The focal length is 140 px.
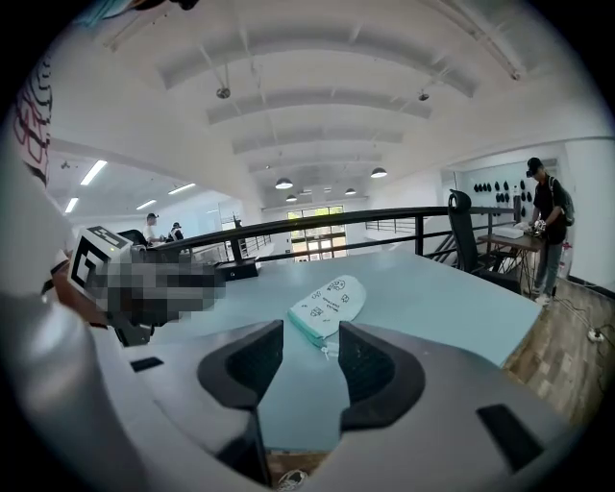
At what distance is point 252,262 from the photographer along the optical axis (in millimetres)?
735

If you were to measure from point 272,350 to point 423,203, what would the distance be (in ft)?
18.507

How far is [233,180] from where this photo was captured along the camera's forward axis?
14.167 feet

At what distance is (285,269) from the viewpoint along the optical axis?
0.794 metres

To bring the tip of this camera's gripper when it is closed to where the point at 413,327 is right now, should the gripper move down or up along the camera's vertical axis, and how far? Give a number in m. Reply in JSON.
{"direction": "down", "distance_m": 0.116}

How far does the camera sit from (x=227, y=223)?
17.018 feet

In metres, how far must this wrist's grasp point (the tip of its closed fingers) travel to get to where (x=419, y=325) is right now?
0.310

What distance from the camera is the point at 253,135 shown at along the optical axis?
349.7 cm

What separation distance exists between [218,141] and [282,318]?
4921 mm

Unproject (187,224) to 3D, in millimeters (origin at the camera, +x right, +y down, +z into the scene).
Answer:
(-4539, -931, 4460)

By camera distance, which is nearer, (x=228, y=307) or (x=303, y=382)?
(x=303, y=382)

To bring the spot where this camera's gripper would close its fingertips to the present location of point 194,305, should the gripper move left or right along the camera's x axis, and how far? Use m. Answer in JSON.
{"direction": "left", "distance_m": 0.135}

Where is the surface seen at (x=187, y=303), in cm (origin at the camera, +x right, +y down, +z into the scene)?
(-14.8, 6.6, 14.1)

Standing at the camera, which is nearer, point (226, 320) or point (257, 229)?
point (226, 320)

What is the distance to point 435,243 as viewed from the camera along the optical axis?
2.786m

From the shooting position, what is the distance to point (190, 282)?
166 mm

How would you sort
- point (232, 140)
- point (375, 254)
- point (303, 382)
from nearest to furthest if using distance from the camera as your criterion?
point (303, 382)
point (375, 254)
point (232, 140)

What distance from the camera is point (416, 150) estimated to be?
356.7 cm

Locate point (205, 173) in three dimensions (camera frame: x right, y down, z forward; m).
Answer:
(-2.633, -1.913, 2.961)

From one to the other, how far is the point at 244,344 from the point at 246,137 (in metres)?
5.207

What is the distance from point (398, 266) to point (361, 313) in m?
0.394

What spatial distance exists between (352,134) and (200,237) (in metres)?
5.223

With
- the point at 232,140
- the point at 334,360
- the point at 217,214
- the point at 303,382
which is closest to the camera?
the point at 303,382

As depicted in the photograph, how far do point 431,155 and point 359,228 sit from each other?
459.2cm

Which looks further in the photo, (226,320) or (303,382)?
(226,320)

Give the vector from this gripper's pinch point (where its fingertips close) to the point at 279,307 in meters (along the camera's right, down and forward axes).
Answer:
(-0.088, 0.127, 0.324)

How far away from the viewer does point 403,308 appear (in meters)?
0.325
